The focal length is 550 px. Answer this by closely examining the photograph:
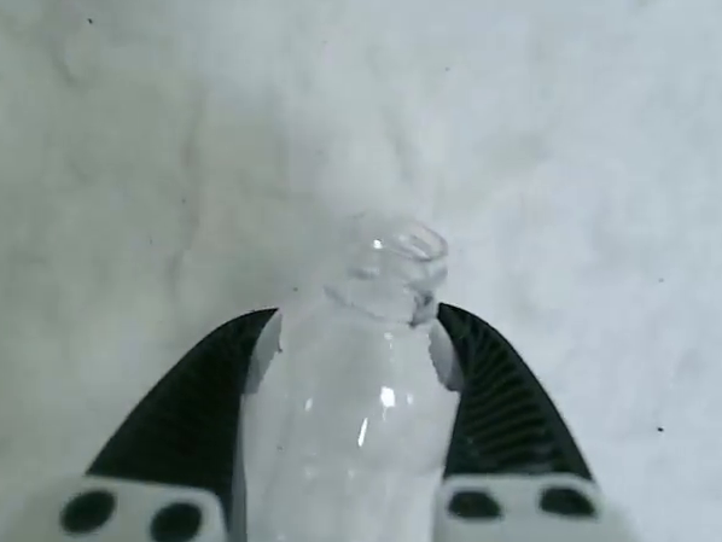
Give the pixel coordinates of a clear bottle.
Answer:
(370, 409)

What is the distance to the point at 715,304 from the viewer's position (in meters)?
0.16

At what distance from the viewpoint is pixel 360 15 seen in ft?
0.47

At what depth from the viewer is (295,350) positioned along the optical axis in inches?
6.09

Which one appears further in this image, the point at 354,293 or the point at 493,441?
the point at 354,293

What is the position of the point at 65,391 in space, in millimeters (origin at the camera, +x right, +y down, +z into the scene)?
(-86, 35, 159)

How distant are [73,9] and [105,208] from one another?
2.06 inches

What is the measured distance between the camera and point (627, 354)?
0.538 ft

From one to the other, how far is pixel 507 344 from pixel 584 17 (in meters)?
0.10

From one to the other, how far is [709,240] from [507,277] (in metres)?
0.06

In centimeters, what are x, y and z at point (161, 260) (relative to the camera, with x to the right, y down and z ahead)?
(-5.6, -0.3, 15.3)

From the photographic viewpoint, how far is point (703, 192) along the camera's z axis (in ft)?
0.52

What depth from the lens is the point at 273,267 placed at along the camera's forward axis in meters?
0.15

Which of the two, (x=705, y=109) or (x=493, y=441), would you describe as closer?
(x=493, y=441)

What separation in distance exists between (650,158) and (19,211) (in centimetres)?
17.5

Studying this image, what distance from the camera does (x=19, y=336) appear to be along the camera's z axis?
0.508 ft

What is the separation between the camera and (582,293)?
0.526 ft
